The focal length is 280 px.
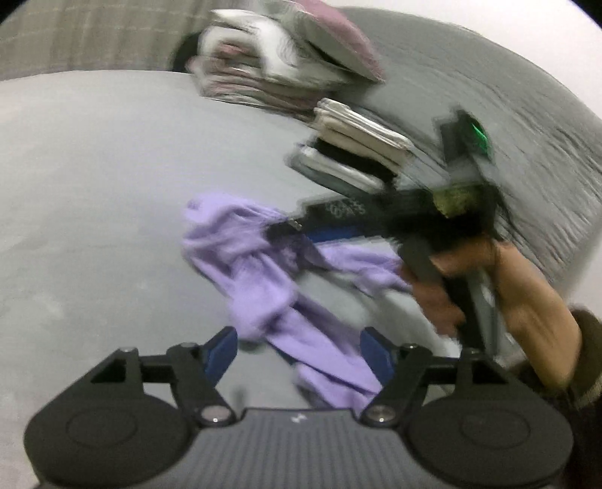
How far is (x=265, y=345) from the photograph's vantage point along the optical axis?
0.736 feet

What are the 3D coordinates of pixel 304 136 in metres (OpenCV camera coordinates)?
(0.019, -0.391, 0.803)

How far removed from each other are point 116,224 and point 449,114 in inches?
36.14

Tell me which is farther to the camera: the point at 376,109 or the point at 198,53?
the point at 198,53

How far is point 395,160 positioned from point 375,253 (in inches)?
9.32

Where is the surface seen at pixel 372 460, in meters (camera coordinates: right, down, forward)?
(0.015, 0.039, 0.045)

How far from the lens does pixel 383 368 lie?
0.106 meters

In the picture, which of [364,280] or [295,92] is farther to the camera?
[295,92]

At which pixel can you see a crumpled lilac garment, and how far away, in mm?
(256, 286), 251 mm

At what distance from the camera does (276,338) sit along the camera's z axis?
0.225 meters

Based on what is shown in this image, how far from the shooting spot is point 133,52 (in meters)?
1.443

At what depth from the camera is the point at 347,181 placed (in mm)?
551

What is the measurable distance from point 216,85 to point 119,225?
0.838m

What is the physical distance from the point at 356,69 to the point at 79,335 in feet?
3.555

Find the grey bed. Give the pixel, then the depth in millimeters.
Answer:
(93, 188), 277 millimeters

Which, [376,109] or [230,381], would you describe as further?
[376,109]

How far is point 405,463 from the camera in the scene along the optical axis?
0.043m

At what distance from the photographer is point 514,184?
582 mm

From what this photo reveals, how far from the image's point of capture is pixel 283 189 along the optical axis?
1.506 ft
